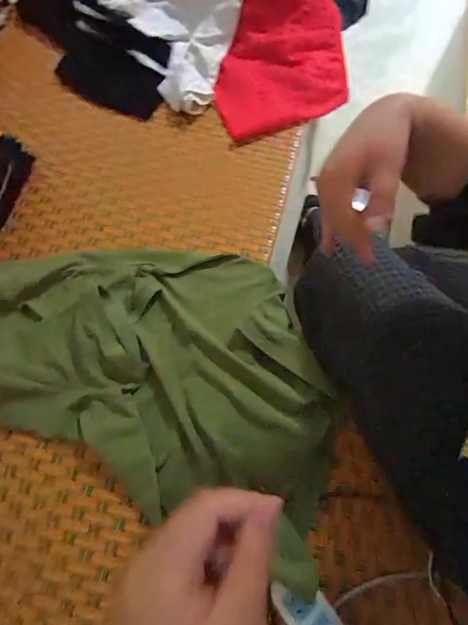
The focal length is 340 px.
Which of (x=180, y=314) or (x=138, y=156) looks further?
(x=138, y=156)

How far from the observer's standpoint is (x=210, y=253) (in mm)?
618

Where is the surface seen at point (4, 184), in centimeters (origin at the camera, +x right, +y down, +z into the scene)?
(-40.3, -22.2, 66.3)

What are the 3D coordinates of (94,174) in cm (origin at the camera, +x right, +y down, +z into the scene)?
(-26.1, -25.9, 69.5)

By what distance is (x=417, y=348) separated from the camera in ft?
1.688

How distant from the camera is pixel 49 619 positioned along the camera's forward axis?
443mm

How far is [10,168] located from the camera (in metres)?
0.662

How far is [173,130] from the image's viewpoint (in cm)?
72.5

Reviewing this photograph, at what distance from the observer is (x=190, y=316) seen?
1.865 feet

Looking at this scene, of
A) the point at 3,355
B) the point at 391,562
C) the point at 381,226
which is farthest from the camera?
the point at 3,355

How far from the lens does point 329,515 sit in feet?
1.483

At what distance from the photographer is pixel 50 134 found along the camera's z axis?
750 millimetres

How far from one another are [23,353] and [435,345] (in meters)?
0.640

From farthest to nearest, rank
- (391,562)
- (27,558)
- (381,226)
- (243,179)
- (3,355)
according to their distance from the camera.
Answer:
1. (243,179)
2. (3,355)
3. (27,558)
4. (391,562)
5. (381,226)

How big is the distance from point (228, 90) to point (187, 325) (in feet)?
1.707

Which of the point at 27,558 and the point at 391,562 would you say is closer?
the point at 391,562

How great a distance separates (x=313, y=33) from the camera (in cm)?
77.2

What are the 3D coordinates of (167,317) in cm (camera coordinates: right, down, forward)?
(-10.5, 1.3, 57.1)

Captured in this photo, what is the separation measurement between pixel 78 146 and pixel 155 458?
0.617 m

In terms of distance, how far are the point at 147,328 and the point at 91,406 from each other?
14.1cm

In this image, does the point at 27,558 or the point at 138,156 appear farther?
the point at 138,156

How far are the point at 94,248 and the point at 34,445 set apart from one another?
1.086 feet

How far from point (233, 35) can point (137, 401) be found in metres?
0.789
